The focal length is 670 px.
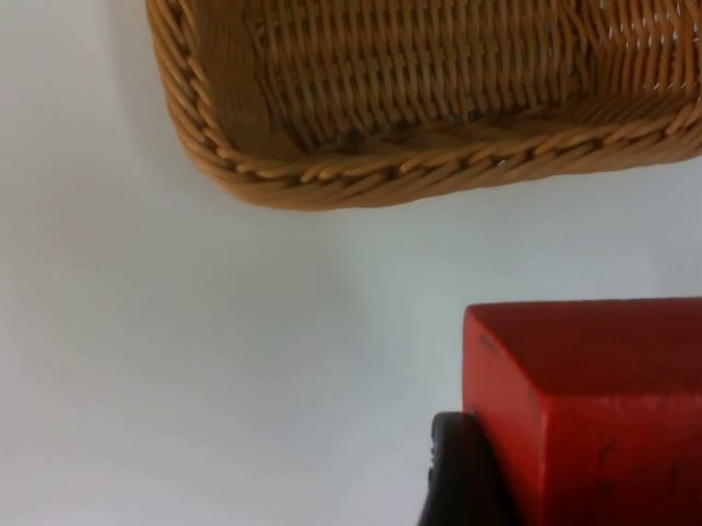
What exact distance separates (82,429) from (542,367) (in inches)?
8.42

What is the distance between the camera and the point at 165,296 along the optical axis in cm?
26.4

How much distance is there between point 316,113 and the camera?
0.866ft

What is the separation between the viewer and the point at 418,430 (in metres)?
0.274

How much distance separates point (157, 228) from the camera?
0.265 m

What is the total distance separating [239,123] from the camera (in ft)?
0.756

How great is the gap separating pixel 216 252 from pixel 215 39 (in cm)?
8.3

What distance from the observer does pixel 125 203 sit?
264 mm

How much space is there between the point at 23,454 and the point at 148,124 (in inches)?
5.29

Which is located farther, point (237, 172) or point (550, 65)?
point (550, 65)

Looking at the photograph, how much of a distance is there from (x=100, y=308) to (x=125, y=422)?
4.5 centimetres

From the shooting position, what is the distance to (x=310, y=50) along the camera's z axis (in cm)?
26.6

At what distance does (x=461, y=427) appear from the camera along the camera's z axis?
0.107 meters

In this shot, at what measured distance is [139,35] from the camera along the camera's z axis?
26.9 cm

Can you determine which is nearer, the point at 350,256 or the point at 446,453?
the point at 446,453

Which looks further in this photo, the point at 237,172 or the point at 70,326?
the point at 70,326

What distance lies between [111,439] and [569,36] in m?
0.243

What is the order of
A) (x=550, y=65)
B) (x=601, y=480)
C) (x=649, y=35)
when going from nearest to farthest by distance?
(x=601, y=480)
(x=649, y=35)
(x=550, y=65)

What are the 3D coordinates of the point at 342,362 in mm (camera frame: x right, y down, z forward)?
(-5, 35, 272)

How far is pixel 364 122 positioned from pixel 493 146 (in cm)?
6.6

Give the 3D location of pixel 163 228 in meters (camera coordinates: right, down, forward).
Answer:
(-0.075, -0.018, 0.266)

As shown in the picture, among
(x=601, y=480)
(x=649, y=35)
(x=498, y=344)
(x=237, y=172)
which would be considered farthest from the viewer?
(x=649, y=35)

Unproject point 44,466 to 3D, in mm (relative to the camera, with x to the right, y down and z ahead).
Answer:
(-116, 72, 254)
